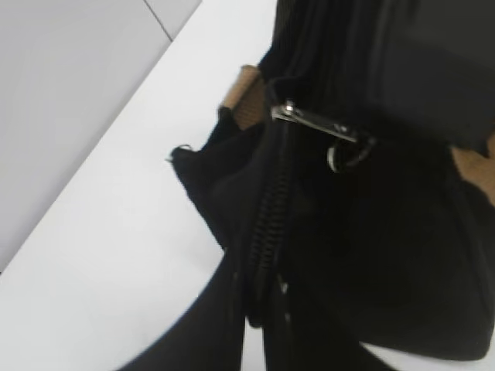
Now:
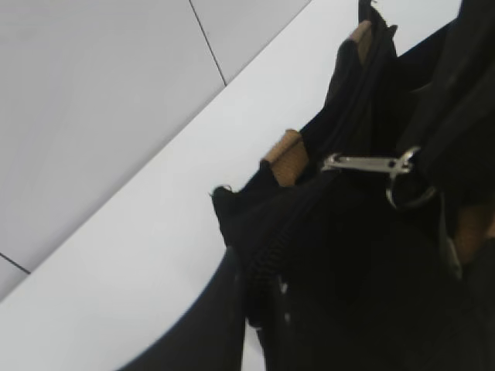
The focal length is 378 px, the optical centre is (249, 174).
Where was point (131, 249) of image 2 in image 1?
[125, 246]
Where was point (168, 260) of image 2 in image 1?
[164, 250]
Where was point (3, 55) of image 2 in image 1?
out of view
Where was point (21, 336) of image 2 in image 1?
[32, 354]
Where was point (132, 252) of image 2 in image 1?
[127, 249]
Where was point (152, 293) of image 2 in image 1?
[153, 285]
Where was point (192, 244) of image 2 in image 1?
[186, 229]
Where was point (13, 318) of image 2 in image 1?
[22, 338]
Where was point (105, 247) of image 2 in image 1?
[99, 250]
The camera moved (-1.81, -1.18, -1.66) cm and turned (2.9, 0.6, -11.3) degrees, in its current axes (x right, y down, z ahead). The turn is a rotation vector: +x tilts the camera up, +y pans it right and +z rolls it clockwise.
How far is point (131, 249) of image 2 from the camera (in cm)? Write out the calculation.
Same point in image 1: (125, 246)
Lens distortion: small
Without the rotation = (125, 246) rotated by (-2.9, -0.6, 11.3) degrees = (106, 240)
Shift in x = 106 − 131 = -25 px
Pixels from centre = 106 − 249 = -143 px
Depth = (focal length × move right − pixels from centre × move ahead) / shift = (378 × (-1.81) − (-143) × (-1.66)) / (-25) = (-684.18 − 237.38) / (-25) = -921.56 / (-25) = 36.9 cm
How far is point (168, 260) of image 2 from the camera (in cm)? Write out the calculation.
Same point in image 1: (164, 250)
Lens distortion: small
Without the rotation = (164, 250) rotated by (-2.9, -0.6, 11.3) degrees = (144, 251)
Shift in x = 144 − 168 = -24 px
Pixels from centre = 144 − 249 = -105 px
Depth = (focal length × move right − pixels from centre × move ahead) / shift = (378 × (-1.81) − (-105) × (-1.66)) / (-24) = (-684.18 − 174.3) / (-24) = -858.48 / (-24) = 35.8 cm
